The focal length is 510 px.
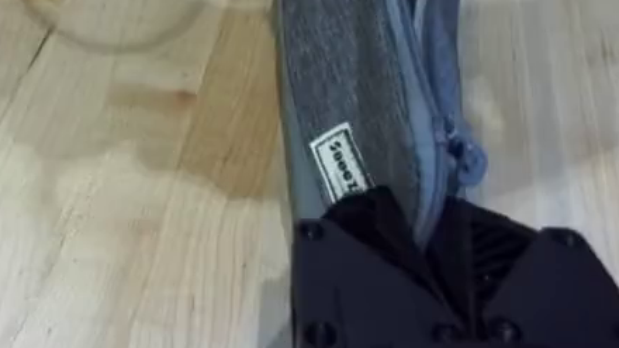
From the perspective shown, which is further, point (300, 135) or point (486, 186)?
point (486, 186)

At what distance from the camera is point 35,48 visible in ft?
0.89

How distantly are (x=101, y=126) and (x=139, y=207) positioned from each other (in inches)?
1.99

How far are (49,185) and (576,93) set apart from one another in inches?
11.85

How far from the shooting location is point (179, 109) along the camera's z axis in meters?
0.27

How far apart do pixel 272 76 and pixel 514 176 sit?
0.14 m

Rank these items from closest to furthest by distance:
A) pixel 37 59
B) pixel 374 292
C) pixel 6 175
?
1. pixel 374 292
2. pixel 6 175
3. pixel 37 59

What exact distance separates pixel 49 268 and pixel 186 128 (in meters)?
0.09

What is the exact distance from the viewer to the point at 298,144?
24.2 centimetres

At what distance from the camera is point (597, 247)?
27.2 cm

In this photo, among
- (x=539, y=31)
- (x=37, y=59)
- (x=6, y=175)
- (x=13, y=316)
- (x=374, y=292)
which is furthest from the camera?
(x=539, y=31)

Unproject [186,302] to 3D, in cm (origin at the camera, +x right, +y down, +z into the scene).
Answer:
(-5.4, 5.6, 22.5)

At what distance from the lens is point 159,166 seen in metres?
0.25

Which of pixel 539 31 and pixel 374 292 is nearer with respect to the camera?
pixel 374 292

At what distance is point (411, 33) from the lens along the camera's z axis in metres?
0.20

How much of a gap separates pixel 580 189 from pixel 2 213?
0.962 ft

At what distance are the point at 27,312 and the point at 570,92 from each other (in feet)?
1.04

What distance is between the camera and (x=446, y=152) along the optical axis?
18.6cm

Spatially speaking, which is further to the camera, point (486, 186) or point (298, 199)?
point (486, 186)

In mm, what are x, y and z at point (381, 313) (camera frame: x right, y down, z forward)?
(18, 35, 129)

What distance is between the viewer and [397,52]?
19.9 cm

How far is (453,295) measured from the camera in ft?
0.47

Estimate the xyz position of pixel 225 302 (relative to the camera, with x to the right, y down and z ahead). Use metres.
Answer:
(-0.037, 0.057, 0.228)
